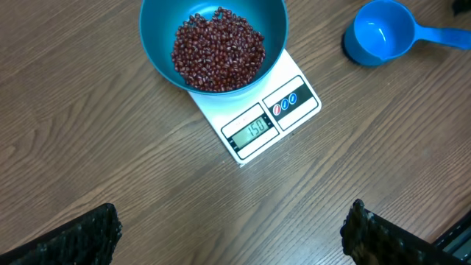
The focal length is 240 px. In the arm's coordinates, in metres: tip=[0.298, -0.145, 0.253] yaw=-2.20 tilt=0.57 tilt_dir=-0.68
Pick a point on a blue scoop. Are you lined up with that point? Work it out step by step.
Blue scoop: pixel (385, 32)
Going straight down, the gripper lands at: (229, 175)
Gap right in the image ~ 0.243 m
Gap up in the image ~ 0.227 m
Image right, in the arm's axes = (cos(yaw), sin(yaw)) = (cos(-2.20), sin(-2.20)) = (-0.589, -0.808)
Image up, in the arm's axes = (-sin(yaw), cos(yaw)) = (0.808, -0.589)
Move = gap right * image right + gap up * image up = 0.243 * (-0.589, -0.808) + 0.227 * (0.808, -0.589) = (0.040, -0.330) m
New position = tip + move = (0.298, -0.145) + (0.040, -0.330) = (0.338, -0.475) m
Length of the move = sqrt(0.040**2 + (-0.330)**2) = 0.332 m
Lined up (within 0.02 m)? 0.332 >= 0.02, so no
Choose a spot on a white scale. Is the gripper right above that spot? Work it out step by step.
White scale: pixel (254, 116)
Going straight down, the gripper lands at: (229, 175)
Gap right in the image ~ 0.035 m
Gap up in the image ~ 0.085 m
Image right, in the arm's axes = (cos(yaw), sin(yaw)) = (cos(-2.20), sin(-2.20)) = (-0.589, -0.808)
Image up, in the arm's axes = (-sin(yaw), cos(yaw)) = (0.808, -0.589)
Move = gap right * image right + gap up * image up = 0.035 * (-0.589, -0.808) + 0.085 * (0.808, -0.589) = (0.048, -0.078) m
New position = tip + move = (0.298, -0.145) + (0.048, -0.078) = (0.346, -0.223) m
Length of the move = sqrt(0.048**2 + (-0.078)**2) = 0.092 m
Lined up (within 0.02 m)? 0.092 >= 0.02, so no
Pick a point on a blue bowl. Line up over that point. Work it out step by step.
Blue bowl: pixel (164, 13)
Going straight down, the gripper lands at: (229, 175)
Gap right in the image ~ -0.086 m
Gap up in the image ~ 0.207 m
Image right, in the arm's axes = (cos(yaw), sin(yaw)) = (cos(-2.20), sin(-2.20)) = (-0.589, -0.808)
Image up, in the arm's axes = (-sin(yaw), cos(yaw)) = (0.808, -0.589)
Move = gap right * image right + gap up * image up = -0.086 * (-0.589, -0.808) + 0.207 * (0.808, -0.589) = (0.218, -0.052) m
New position = tip + move = (0.298, -0.145) + (0.218, -0.052) = (0.516, -0.197) m
Length of the move = sqrt(0.218**2 + (-0.052)**2) = 0.224 m
Lined up to begin with (within 0.02 m)? 0.224 >= 0.02, so no
